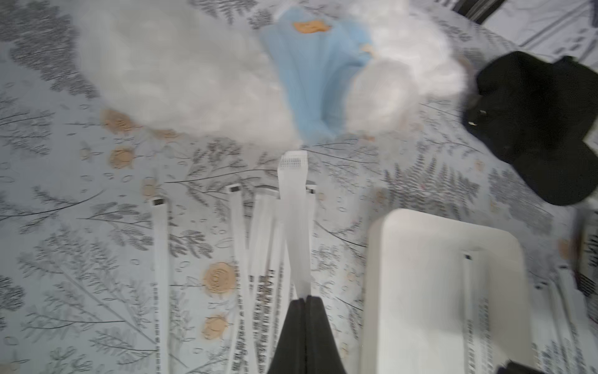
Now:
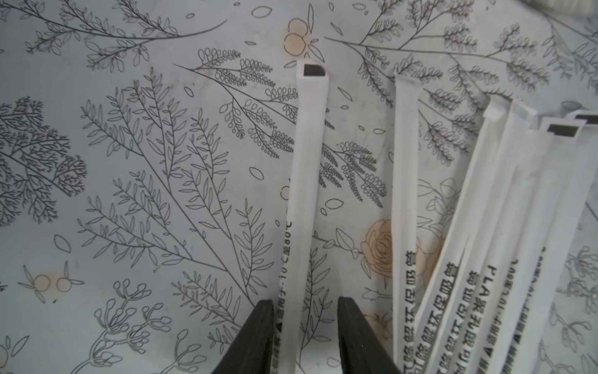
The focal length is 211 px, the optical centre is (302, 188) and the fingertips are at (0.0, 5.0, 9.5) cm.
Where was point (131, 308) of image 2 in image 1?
[63, 364]
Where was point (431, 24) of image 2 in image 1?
[221, 162]
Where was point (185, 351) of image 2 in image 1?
out of view
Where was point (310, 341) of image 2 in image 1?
[182, 343]
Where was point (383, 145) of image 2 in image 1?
[206, 226]
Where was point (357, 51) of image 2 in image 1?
[184, 184]
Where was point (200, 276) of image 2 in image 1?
[108, 330]
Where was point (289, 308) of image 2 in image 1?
[162, 327]
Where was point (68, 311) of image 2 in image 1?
out of view
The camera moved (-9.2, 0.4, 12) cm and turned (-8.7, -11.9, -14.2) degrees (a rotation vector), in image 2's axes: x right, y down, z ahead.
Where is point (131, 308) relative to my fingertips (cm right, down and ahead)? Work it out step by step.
Match in image 1: (63, 364)
Lens distortion: small, but non-square pixels can throw off triangulation
Estimated depth ≈ 9.4 cm
Right of the camera ≈ -7.7 cm
Down from the camera ≈ 5.0 cm
From the fingertips = (right, down, depth) - fingertips = (-7.7, 5.0, 9.4) - (0.0, 5.0, 9.5) = (-7.7, 0.0, -0.1) cm
Between the fingers? no
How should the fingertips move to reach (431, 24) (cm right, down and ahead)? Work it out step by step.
Match in image 1: (221, 162)
Lens distortion: small
With the camera's turn undone = (221, 162) rotated by (8.7, 11.9, 14.2) degrees = (278, 117)
Shift in x = 278 - 431 = -153 px
Pixels from centre = 278 - 302 = -24 px
Depth = (focal length * move right - pixels from centre * move ahead) / shift = (211 * (-9.2) - (-24) * 12) / (-153) = (-1941.2 - (-288)) / (-153) = -1653.2 / (-153) = 10.8 cm
Right of the camera ≈ 6.6 cm
Down from the camera ≈ -7.9 cm
From the fingertips = (right, down, depth) - fingertips = (6.6, -7.9, 10.8) - (0.0, 5.0, 9.5) = (6.6, -12.9, 1.3) cm
Between the fingers? no
